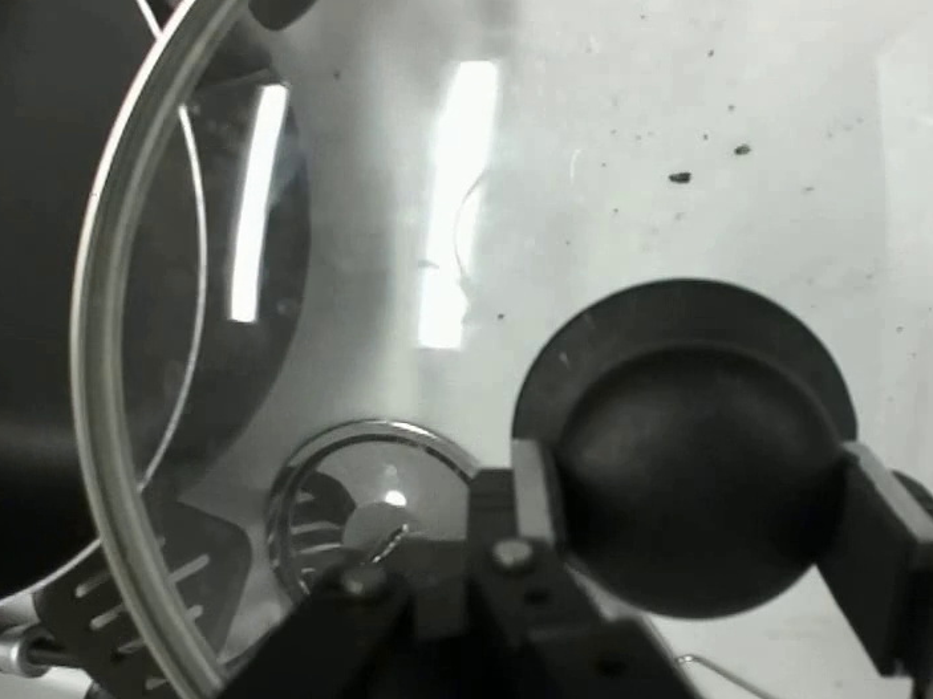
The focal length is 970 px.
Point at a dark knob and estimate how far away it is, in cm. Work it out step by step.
Location: (702, 438)
Opposite edges: (620, 292), (773, 598)
Size in the image = √((773 - 620)² + (598 - 292)²) = 342 px
Actual size ≈ 5.8 cm
Distance = focal length × actual size / size in the image = 970 × 5.8 / 342 = 16.5 cm
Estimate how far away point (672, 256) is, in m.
0.346
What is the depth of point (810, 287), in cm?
33.5
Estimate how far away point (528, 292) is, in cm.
35.7
